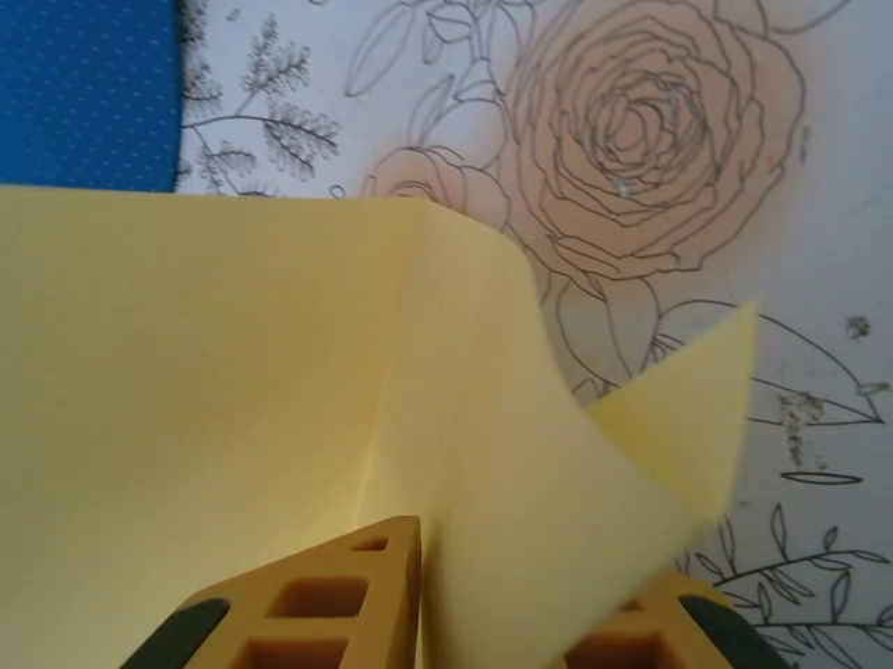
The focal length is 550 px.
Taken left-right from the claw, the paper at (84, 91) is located 94 mm to the left.
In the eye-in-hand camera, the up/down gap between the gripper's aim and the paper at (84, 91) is 68 mm up.
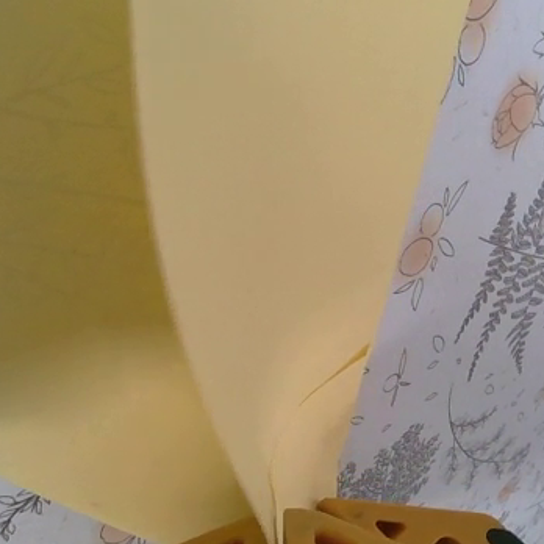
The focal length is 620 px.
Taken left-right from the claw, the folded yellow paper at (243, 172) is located 6 mm to the left.
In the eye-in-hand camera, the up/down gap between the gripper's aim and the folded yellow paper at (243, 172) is 49 mm up.
